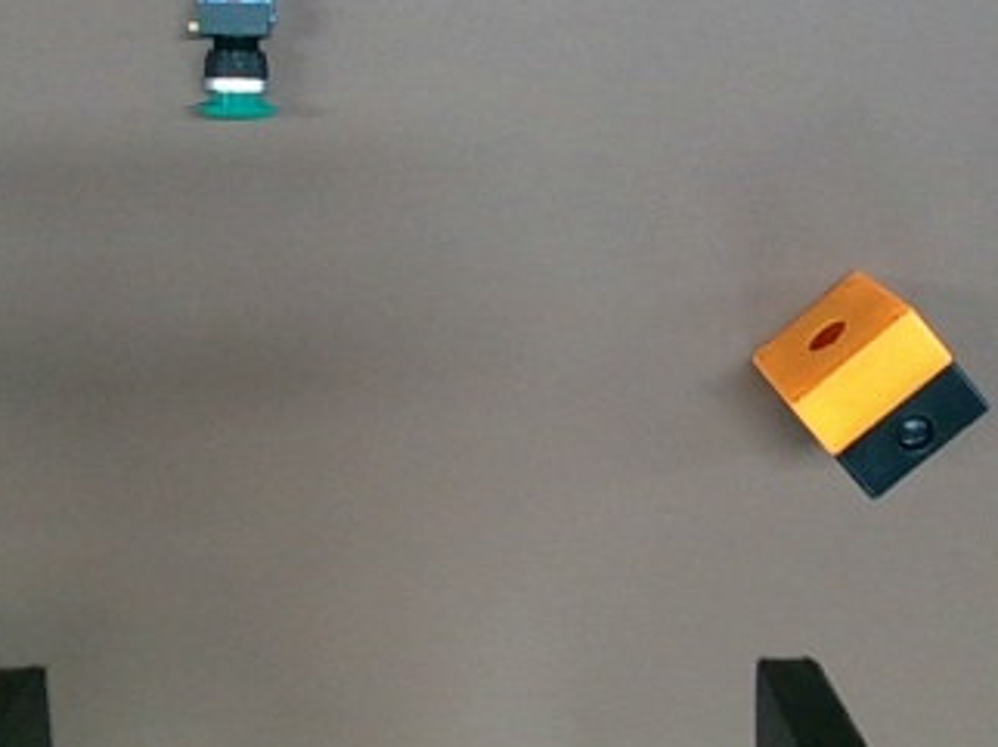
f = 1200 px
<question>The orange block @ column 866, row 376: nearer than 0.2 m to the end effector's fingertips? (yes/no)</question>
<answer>No.</answer>
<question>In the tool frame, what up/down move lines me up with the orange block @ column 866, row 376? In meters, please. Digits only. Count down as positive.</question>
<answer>0.044</answer>
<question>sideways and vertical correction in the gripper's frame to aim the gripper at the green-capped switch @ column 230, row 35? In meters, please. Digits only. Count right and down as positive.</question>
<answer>(-0.102, -0.111)</answer>
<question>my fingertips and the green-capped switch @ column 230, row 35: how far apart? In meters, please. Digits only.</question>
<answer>0.432</answer>
